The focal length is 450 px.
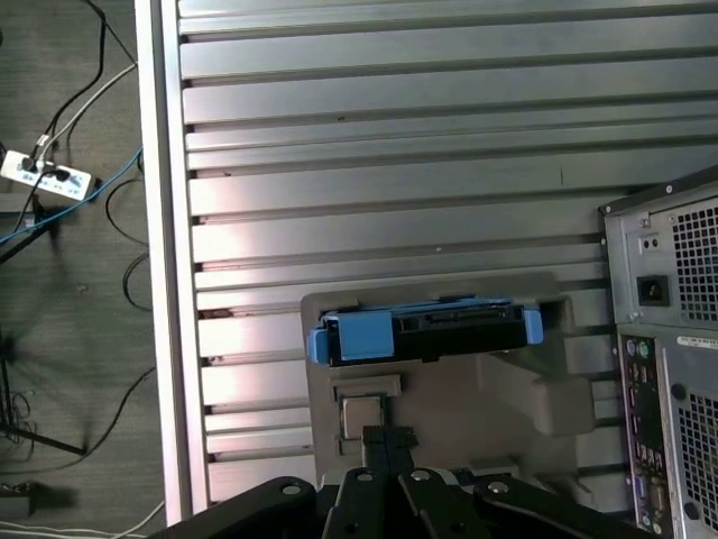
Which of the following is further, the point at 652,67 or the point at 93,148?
the point at 93,148

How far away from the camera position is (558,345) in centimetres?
37.6

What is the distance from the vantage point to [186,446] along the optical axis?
0.38m

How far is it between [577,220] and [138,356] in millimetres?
1159

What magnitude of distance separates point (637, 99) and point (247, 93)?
34.7 cm

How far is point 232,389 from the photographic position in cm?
37.4

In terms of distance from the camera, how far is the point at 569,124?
1.284 ft

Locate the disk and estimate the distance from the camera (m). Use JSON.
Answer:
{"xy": [421, 332], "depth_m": 0.223}

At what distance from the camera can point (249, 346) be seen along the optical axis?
0.38 meters

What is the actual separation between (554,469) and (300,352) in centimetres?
23.6

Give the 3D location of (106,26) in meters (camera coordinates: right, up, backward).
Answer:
(-0.707, 0.701, -1.243)

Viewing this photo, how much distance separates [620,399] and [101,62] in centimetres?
145.5

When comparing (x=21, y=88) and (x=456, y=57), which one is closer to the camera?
(x=456, y=57)

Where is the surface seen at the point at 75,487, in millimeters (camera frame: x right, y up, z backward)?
(-752, -571, -1179)

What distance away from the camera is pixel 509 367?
0.985 feet

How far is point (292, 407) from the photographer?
37.5 cm

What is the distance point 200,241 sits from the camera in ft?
1.24

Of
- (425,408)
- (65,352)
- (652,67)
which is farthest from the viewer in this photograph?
(65,352)
